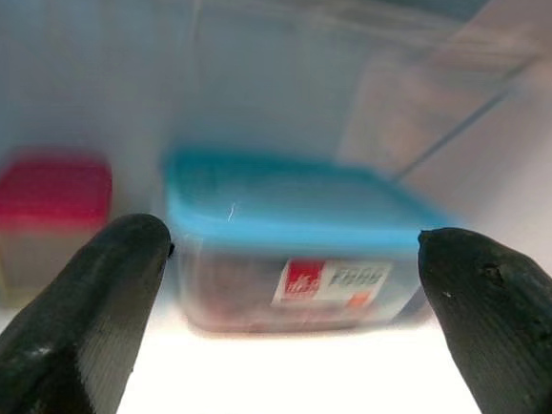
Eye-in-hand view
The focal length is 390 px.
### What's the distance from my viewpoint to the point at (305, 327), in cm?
approximately 24.5cm

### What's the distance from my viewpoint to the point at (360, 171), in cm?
approximately 32.6cm

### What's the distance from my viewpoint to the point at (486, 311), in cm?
approximately 7.1cm

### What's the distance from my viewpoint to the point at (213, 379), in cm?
approximately 20.3cm

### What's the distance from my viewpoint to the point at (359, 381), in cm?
approximately 22.2cm

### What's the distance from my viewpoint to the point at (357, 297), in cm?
approximately 23.8cm

